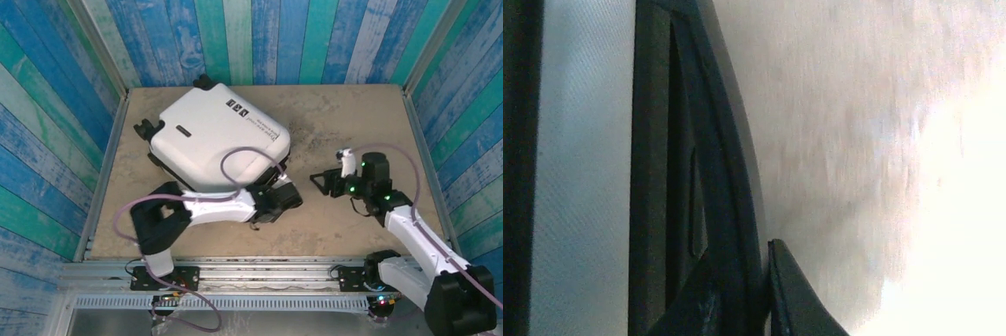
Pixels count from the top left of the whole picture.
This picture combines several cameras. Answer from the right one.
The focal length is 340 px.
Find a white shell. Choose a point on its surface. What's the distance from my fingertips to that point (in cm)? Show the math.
Where the fingertips would meet: at (746, 258), depth: about 9.5 cm
White shell: at (578, 150), depth: about 9.6 cm
Forward = object depth - fingertip depth = 9.6 - 9.5 = 0.1 cm
Right of the fingertips: about -4.8 cm
Down from the fingertips: about -3.1 cm
Straight-line distance = sqrt(forward^2 + right^2 + down^2) = sqrt(0.1^2 + (-4.8)^2 + (-3.1)^2) = 5.7 cm
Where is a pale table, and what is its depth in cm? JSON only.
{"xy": [855, 63], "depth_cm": 12.7}
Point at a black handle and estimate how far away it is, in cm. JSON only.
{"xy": [724, 158], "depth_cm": 7.1}
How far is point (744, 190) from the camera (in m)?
0.072
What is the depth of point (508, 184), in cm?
8.1
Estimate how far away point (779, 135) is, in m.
0.136
